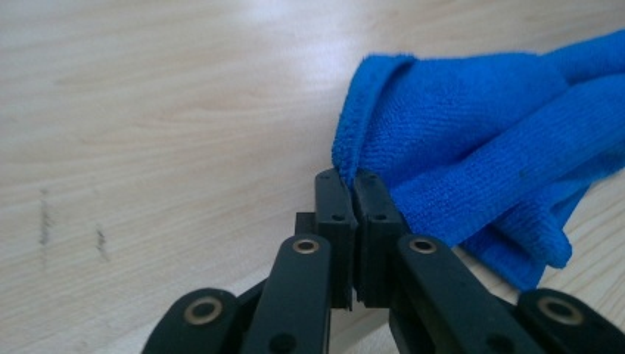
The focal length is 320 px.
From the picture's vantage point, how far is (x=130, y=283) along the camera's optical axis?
127 mm

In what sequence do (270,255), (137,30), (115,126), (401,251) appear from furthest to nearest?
1. (137,30)
2. (115,126)
3. (270,255)
4. (401,251)

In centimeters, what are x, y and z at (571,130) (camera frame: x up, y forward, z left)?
(1.6, 11.2, -9.1)

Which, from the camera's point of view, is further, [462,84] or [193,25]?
[193,25]

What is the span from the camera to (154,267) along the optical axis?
132 mm

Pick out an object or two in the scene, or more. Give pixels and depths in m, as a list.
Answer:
- blue cloth (470, 139): 0.121 m

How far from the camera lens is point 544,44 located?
261 millimetres

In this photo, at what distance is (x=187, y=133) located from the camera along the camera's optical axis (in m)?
0.17

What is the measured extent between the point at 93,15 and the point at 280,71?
0.15 metres

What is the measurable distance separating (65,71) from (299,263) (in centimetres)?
21.5

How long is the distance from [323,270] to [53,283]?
4.83 inches

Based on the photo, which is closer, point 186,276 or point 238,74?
point 186,276

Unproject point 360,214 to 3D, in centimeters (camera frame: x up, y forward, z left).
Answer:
(-1.0, 8.4, -1.2)

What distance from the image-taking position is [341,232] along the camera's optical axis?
79mm

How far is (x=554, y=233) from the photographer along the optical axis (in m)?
0.10

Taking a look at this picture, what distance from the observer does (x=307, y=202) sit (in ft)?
0.51

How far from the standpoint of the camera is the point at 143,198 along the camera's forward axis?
5.90 inches

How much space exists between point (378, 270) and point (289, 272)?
25mm
